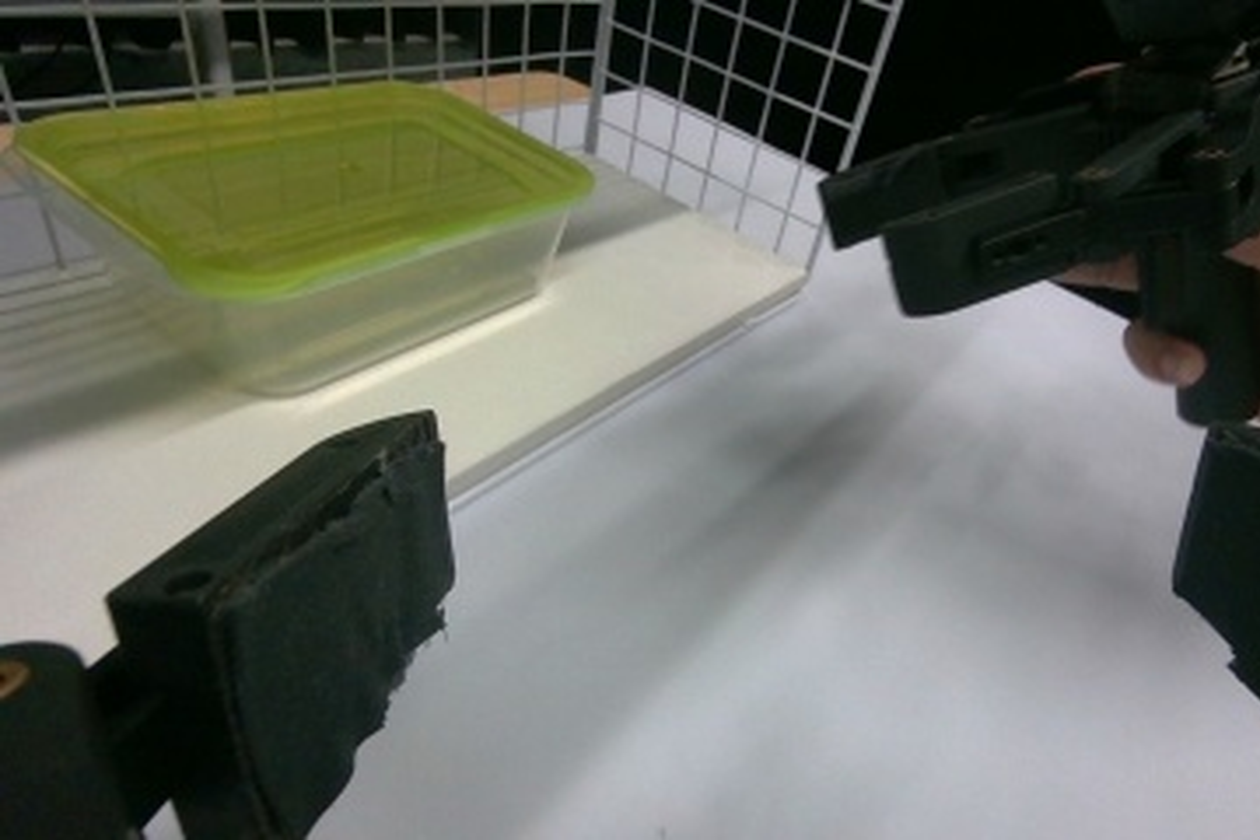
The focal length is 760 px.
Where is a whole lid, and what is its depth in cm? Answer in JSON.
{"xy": [299, 173], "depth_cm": 29.0}
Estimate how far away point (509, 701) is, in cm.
19.3
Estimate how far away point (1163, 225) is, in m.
0.169
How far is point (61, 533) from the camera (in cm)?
18.2
